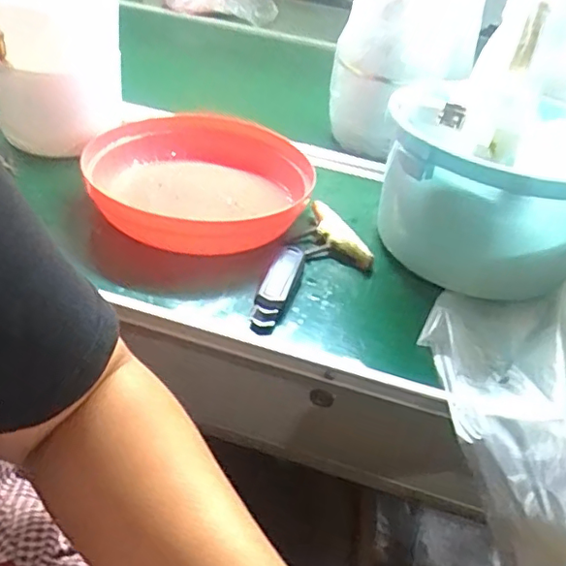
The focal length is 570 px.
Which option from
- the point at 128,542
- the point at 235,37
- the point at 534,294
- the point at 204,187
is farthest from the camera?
the point at 235,37

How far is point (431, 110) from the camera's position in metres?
0.457

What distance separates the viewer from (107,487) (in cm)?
28.0

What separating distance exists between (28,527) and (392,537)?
0.573m

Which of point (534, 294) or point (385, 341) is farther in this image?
point (534, 294)

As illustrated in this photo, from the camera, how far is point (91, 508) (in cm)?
29.0

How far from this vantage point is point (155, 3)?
3.355ft

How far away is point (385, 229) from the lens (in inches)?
21.04

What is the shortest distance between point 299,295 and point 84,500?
0.777ft

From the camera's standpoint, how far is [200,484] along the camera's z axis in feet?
0.940

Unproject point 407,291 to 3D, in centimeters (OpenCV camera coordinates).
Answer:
(10.7, 0.7, 49.1)

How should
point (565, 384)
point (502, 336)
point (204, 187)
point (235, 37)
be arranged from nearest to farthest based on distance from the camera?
point (565, 384) → point (502, 336) → point (204, 187) → point (235, 37)

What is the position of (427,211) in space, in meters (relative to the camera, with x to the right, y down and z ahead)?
(0.120, -0.059, 0.473)

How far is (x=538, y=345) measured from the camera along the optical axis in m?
0.437

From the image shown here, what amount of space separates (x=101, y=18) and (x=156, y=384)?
16.42 inches

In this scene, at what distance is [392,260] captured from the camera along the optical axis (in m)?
0.523

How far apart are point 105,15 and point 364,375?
440mm

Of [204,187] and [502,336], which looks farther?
[204,187]

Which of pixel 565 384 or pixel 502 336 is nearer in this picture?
pixel 565 384

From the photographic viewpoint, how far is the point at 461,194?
437 millimetres

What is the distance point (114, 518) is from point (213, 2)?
0.890 metres

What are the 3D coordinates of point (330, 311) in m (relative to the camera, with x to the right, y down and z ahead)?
(0.039, 0.023, 0.469)

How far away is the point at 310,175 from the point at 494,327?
22.4cm
